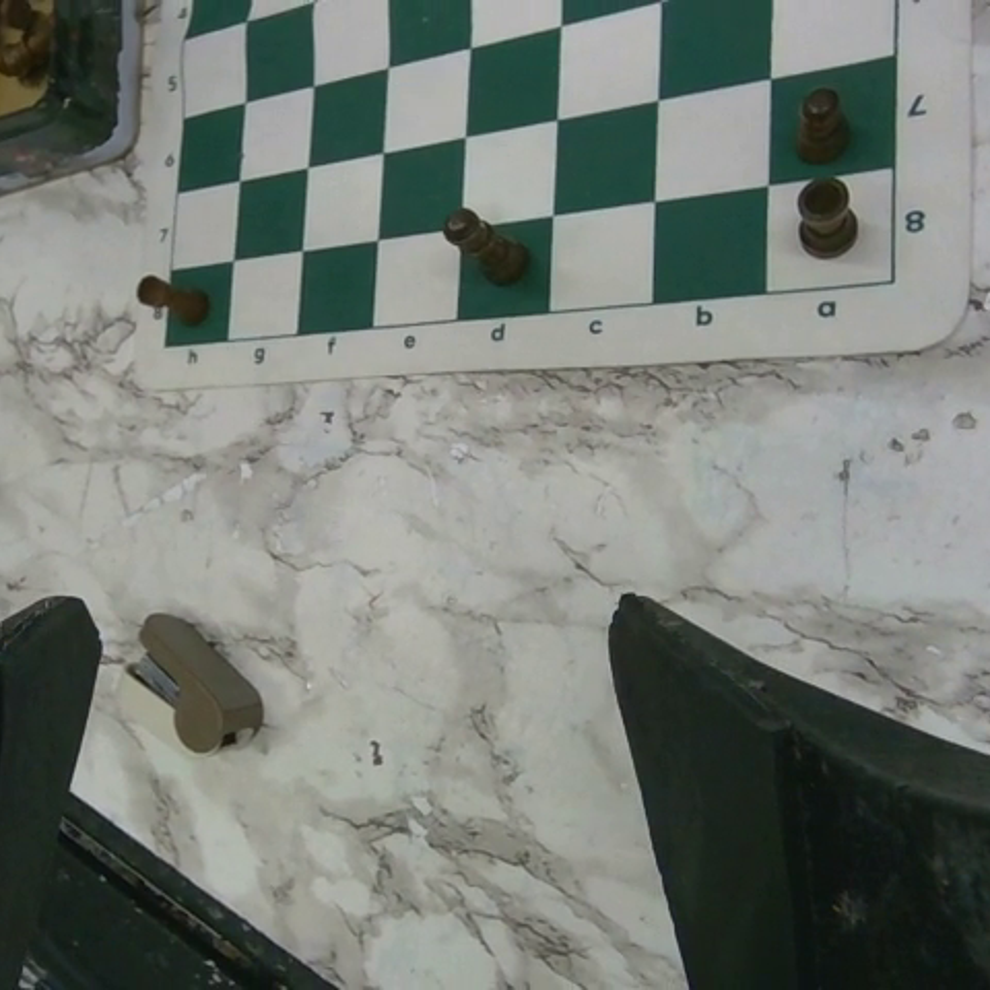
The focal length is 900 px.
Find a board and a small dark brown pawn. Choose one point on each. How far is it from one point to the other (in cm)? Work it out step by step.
Board: pixel (590, 118), depth ≈ 32.8 cm
Small dark brown pawn: pixel (500, 256), depth ≈ 32.1 cm
Gap across the image ≈ 6.3 cm
Depth gap = 32.8 − 32.1 = 0.7 cm
Total distance = √(gap across the image² + depth gap²) = √(6.3² + 0.7²) = 6.3 cm
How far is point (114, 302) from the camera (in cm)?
43.9
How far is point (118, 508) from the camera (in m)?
0.43
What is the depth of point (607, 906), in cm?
30.4
